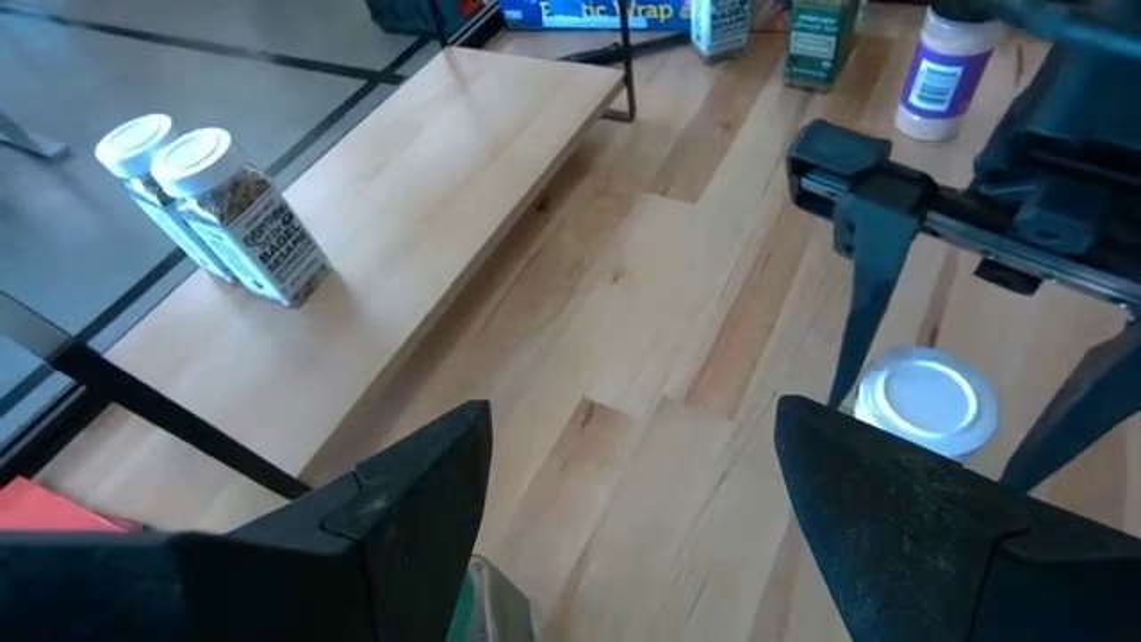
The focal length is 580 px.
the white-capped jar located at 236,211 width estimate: 51 mm
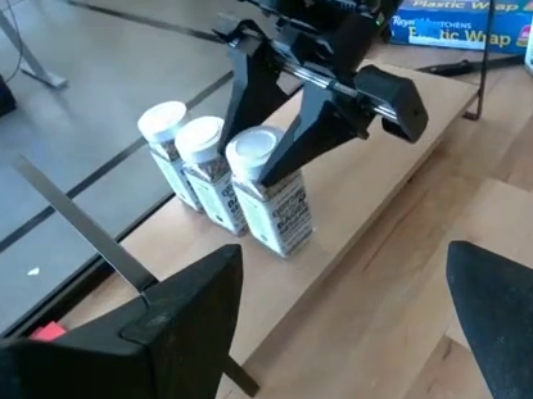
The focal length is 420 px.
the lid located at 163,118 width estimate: 44 mm
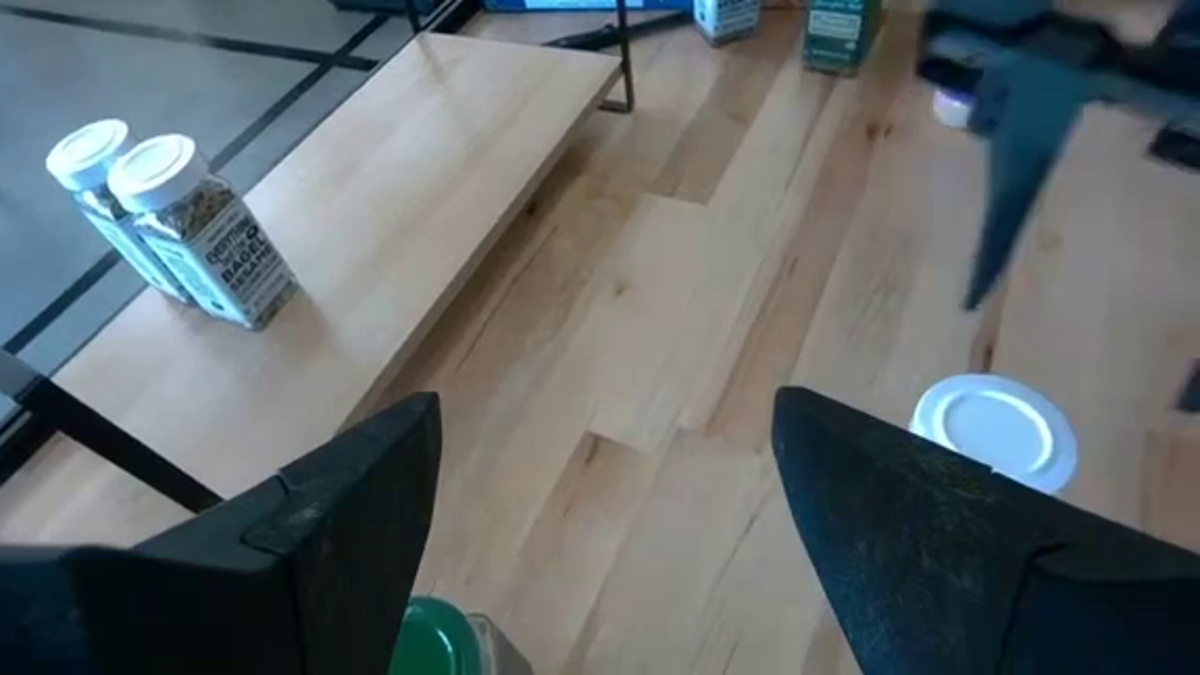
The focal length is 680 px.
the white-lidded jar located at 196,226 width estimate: 53 mm
